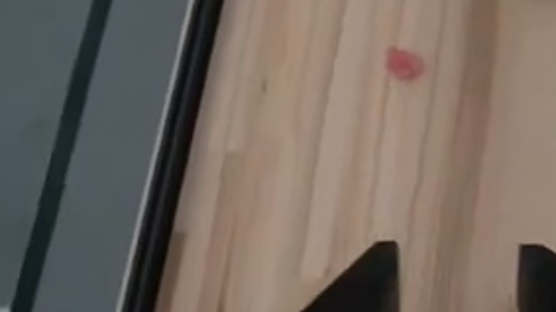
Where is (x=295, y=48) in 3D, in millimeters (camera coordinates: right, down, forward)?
(18, -99, 595)

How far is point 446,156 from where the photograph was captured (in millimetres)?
499

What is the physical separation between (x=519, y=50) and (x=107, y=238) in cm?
139.7

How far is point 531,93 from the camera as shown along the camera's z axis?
0.480 metres

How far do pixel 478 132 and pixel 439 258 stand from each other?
10.5 centimetres

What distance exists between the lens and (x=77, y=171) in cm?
182.3

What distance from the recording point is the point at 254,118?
1.949 feet

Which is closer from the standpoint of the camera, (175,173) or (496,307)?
(496,307)

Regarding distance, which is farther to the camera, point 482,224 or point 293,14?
point 293,14

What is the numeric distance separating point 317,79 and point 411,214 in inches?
6.09

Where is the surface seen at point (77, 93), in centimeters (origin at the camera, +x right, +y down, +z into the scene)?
(-54.2, -17.4, 190.6)

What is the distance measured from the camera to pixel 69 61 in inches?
76.95

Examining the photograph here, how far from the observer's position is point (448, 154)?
49.9 cm

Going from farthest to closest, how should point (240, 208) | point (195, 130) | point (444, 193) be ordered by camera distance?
point (195, 130) → point (240, 208) → point (444, 193)

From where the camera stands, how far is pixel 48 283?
1.757 metres

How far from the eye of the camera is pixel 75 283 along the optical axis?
1717 mm

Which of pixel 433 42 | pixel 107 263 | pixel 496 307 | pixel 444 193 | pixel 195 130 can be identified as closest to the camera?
pixel 496 307

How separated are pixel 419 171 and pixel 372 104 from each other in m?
0.075

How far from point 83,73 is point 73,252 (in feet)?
1.663

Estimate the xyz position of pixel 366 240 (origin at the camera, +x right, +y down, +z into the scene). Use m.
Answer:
(0.072, 0.068, 0.512)

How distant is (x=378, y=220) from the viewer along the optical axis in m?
0.512

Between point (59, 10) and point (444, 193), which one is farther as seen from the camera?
point (59, 10)

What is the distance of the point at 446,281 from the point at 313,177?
0.147 metres
